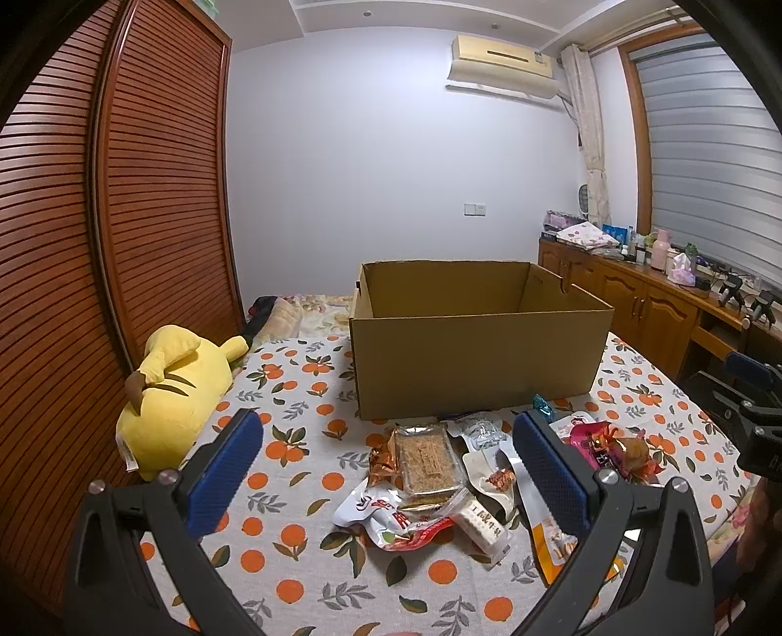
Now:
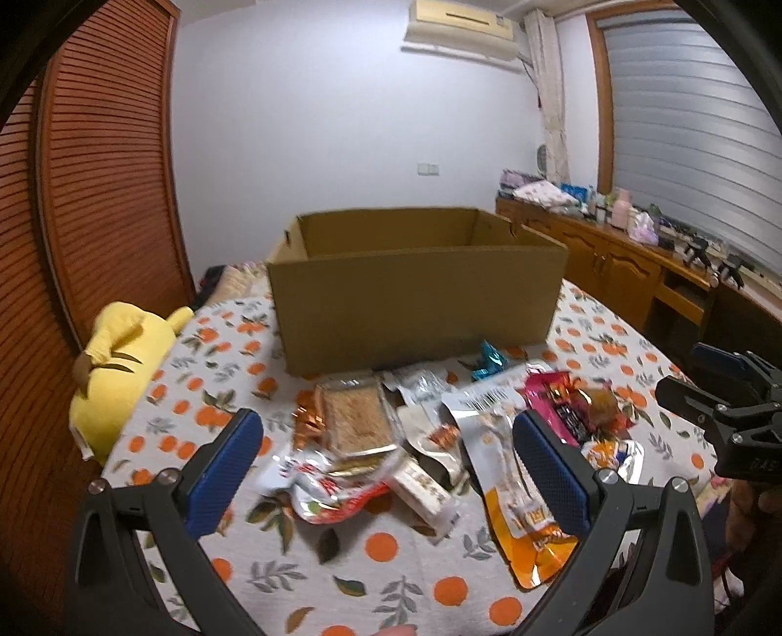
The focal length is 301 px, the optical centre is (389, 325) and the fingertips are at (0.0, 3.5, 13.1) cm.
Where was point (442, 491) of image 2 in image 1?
[498, 525]
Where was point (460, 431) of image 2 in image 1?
[515, 475]
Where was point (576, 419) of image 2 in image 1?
[612, 465]
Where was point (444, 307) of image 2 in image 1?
[505, 364]
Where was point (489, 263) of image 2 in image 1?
[547, 326]
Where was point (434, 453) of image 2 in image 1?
[492, 493]
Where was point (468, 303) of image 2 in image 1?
[526, 360]
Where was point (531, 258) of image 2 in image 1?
[581, 319]
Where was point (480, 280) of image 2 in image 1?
[538, 340]
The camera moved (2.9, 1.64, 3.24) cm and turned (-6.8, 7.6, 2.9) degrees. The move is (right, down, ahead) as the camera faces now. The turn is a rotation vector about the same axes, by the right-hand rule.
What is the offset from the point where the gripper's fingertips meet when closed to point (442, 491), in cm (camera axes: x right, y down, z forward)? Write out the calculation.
In image 1: (498, 525)
Lens distortion: too large to triangulate
Depth by eye: about 17.0 cm
Right of the camera: about 3.4 cm
Down from the camera: about 10.6 cm
From the fingertips = (right, down, depth) - fingertips = (3.4, 10.6, 17.0) - (0.0, 3.5, 13.1) = (3.4, 7.1, 3.9) cm
Between the fingers? no
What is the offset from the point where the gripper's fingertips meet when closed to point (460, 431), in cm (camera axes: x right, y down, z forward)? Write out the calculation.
In image 1: (515, 475)
Lens distortion: too large to triangulate
Depth by eye: about 20.8 cm
Right of the camera: about 5.3 cm
Down from the camera: about 7.8 cm
From the fingertips = (right, down, depth) - fingertips = (5.3, 7.8, 20.8) - (0.0, 3.5, 13.1) = (5.3, 4.3, 7.7) cm
Between the fingers? no
